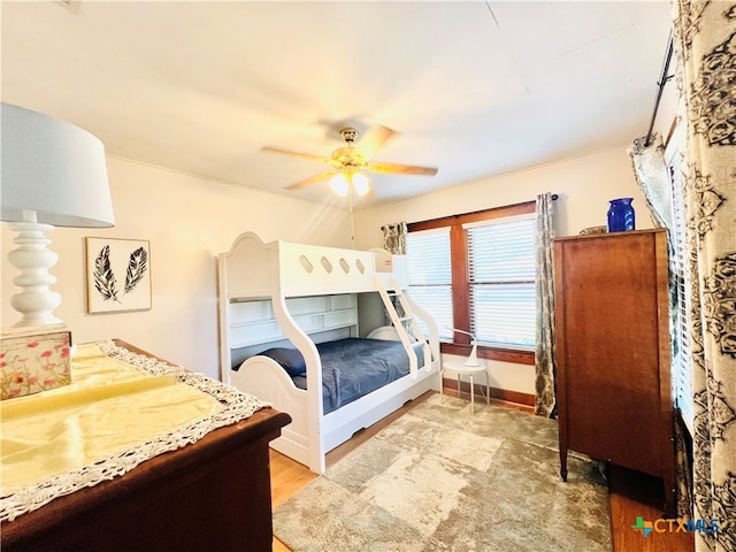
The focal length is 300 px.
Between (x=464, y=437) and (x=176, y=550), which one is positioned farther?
(x=464, y=437)

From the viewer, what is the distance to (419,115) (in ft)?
6.66

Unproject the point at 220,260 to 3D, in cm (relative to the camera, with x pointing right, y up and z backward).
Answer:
(-144, 15, -294)

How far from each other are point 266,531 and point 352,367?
7.35ft

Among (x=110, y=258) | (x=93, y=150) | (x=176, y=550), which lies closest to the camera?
(x=176, y=550)

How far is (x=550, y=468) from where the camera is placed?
2102 mm

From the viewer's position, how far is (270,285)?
2398 mm

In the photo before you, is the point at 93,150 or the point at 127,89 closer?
the point at 93,150

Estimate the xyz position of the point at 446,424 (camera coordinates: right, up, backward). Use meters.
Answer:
(0.73, -1.37, -2.79)

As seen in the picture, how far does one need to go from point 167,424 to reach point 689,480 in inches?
96.6

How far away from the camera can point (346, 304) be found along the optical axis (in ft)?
14.3

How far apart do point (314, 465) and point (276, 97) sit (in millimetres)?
2450

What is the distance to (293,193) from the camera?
3746 millimetres

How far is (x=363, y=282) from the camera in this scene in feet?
10.2

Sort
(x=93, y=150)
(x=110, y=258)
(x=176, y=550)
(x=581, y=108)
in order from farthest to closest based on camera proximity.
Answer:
(x=110, y=258)
(x=581, y=108)
(x=93, y=150)
(x=176, y=550)

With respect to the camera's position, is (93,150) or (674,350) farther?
(674,350)

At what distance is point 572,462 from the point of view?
2.16 metres

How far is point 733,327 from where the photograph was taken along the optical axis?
0.63 m

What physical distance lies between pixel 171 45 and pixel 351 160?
3.63 ft

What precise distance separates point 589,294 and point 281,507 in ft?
7.57

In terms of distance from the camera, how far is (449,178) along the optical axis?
335cm

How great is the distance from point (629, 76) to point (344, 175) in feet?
5.81

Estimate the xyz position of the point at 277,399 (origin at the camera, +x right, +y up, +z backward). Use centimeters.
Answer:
(-73, -100, -246)
